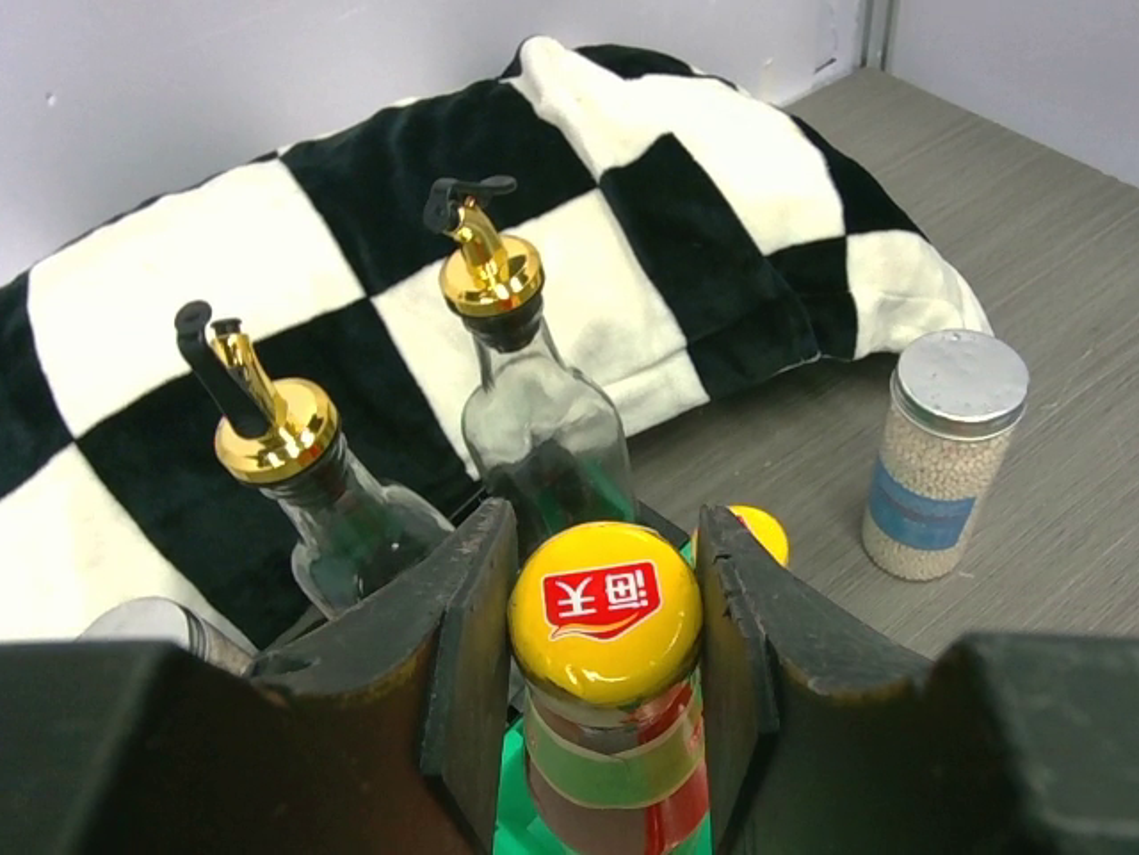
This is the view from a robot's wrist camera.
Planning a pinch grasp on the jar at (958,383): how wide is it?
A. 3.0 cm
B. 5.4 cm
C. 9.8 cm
B. 5.4 cm
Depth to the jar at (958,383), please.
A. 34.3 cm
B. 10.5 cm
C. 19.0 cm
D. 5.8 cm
A. 34.3 cm
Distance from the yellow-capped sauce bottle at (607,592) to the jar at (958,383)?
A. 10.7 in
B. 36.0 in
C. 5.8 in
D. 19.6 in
A. 10.7 in
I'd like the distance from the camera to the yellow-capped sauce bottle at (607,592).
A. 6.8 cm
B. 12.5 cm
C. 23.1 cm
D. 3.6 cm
B. 12.5 cm
